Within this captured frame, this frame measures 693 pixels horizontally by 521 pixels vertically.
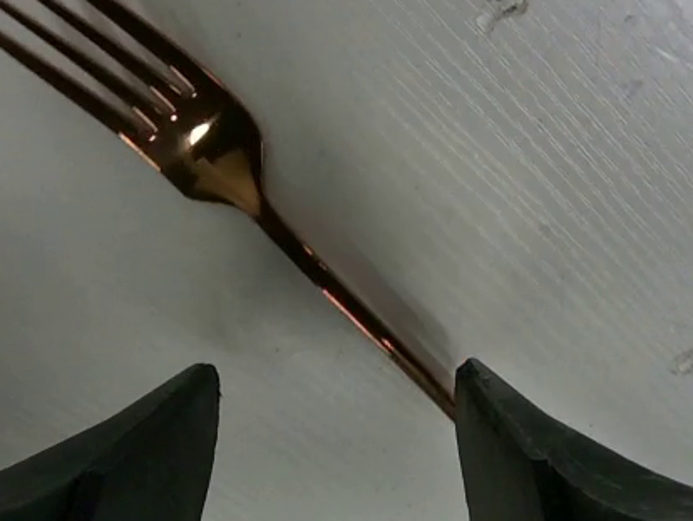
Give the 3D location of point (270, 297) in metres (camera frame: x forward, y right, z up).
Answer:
(0.156, -0.018, -0.009)

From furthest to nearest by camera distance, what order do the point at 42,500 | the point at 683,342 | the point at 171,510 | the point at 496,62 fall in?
the point at 683,342 → the point at 496,62 → the point at 171,510 → the point at 42,500

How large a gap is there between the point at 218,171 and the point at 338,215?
2.7 centimetres

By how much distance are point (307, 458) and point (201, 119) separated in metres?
0.091

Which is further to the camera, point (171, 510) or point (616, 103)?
point (616, 103)

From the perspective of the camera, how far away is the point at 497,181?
0.459ft

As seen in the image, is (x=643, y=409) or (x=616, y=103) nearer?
(x=616, y=103)

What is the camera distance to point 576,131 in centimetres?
13.4

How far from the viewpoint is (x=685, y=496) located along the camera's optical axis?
0.073m

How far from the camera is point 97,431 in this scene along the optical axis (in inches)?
4.04

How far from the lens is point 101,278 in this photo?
6.18 inches

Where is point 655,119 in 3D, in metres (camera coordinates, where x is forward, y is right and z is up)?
(0.132, 0.062, 0.028)

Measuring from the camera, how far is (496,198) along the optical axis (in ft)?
0.464

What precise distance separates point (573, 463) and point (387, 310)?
0.073m

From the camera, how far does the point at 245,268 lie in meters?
0.153

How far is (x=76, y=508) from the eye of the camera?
0.076 meters

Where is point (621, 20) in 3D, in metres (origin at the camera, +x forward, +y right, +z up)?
(0.125, 0.052, 0.045)

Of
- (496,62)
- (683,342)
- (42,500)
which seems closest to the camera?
(42,500)

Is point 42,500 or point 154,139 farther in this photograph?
point 154,139

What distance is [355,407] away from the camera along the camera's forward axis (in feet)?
0.546

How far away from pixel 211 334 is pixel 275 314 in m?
0.017

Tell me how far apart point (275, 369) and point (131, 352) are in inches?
1.43

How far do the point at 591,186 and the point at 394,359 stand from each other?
6.0 centimetres
